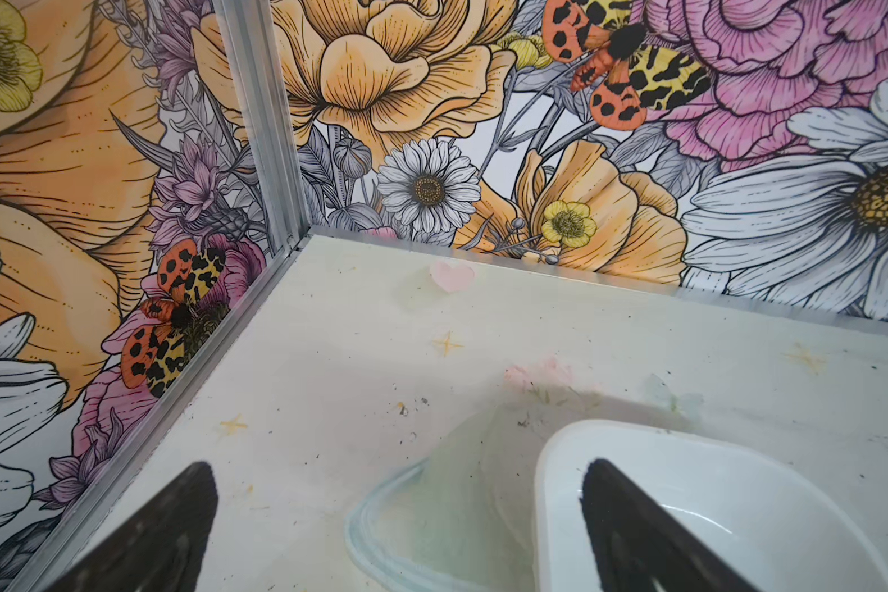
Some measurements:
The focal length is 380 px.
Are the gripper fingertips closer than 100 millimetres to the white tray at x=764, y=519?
no
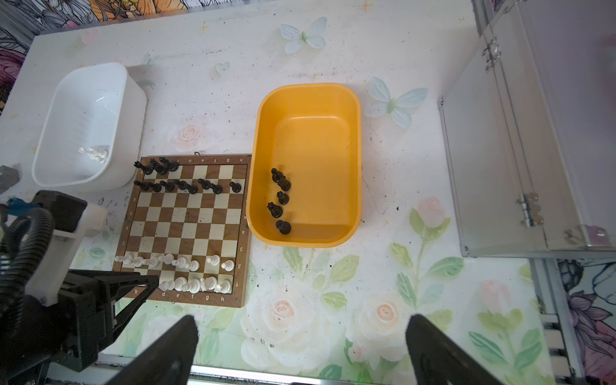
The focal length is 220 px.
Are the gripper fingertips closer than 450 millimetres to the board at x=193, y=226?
yes
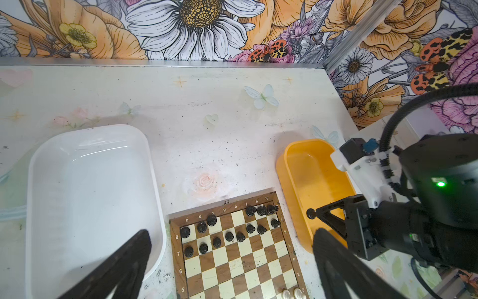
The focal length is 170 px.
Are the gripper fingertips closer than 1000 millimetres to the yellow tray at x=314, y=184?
yes
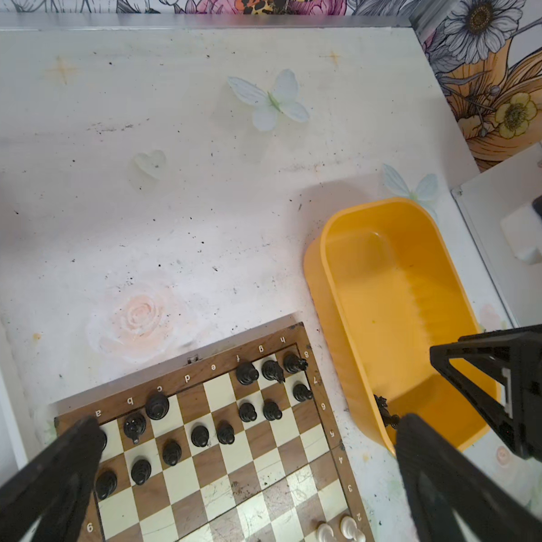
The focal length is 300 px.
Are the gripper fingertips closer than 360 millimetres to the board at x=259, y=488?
yes
